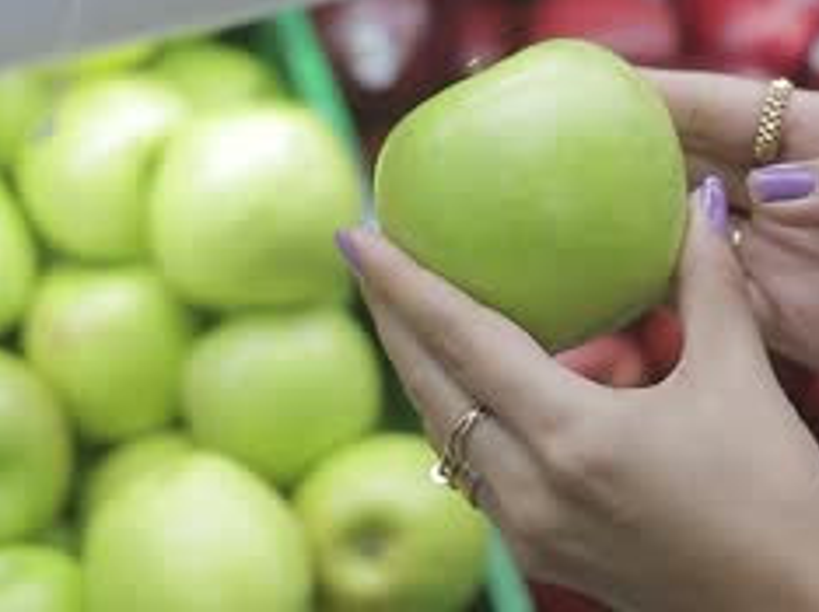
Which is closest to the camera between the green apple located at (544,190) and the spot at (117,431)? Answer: The green apple located at (544,190).
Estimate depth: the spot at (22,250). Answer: Approximately 108.5 cm.
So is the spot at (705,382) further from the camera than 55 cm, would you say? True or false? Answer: True.
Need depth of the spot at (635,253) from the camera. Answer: Approximately 84.6 cm.
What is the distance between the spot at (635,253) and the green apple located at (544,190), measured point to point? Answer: Approximately 3.5 cm.
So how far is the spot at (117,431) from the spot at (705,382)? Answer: Approximately 34.4 cm.
